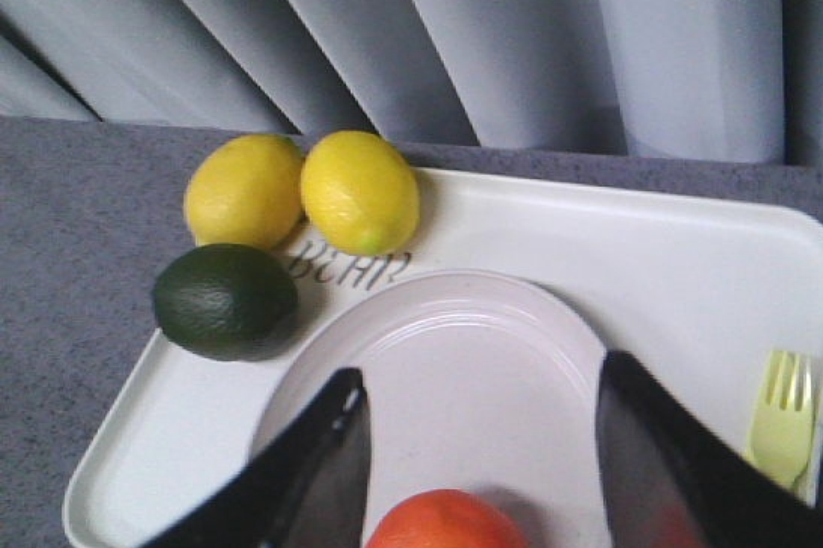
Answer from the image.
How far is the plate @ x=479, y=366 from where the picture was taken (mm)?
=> About 386 mm.
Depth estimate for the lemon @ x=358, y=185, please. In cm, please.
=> Around 40.2 cm.
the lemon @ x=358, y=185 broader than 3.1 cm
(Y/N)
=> Y
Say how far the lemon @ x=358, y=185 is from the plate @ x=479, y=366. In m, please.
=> Approximately 0.116 m.
